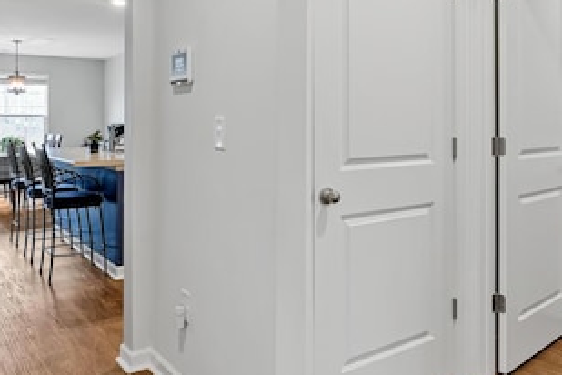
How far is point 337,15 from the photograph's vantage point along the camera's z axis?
6.72 ft

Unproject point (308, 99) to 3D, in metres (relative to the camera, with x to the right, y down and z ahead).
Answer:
(0.10, -0.31, 1.92)

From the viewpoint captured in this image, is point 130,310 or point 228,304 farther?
point 130,310

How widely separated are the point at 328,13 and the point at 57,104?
29.4ft

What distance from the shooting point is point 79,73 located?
33.1ft

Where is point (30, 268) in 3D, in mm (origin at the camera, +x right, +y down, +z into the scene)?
(-2057, 646, 4833)

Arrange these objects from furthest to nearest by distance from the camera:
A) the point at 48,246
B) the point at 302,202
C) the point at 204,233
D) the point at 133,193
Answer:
the point at 48,246 > the point at 133,193 > the point at 204,233 > the point at 302,202

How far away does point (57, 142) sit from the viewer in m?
8.54

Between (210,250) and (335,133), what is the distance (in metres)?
0.68

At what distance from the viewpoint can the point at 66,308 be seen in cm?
377

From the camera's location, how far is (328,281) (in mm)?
2123

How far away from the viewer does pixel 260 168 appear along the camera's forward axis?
6.18 ft

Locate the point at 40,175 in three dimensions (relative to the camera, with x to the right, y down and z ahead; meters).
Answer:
(-2.08, -0.12, 5.03)

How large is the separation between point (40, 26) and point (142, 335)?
5.36 meters

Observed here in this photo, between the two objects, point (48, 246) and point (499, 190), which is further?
point (48, 246)

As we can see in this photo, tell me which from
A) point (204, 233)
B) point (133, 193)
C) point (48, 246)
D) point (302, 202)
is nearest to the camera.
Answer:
point (302, 202)

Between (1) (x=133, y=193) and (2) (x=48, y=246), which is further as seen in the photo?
(2) (x=48, y=246)

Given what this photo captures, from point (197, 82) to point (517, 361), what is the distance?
1966 mm

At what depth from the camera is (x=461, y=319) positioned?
255 cm

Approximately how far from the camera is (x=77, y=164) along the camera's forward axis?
4.38 metres

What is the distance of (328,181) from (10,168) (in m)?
6.82

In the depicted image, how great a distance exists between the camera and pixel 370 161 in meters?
2.19

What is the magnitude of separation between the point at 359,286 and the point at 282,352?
1.56ft
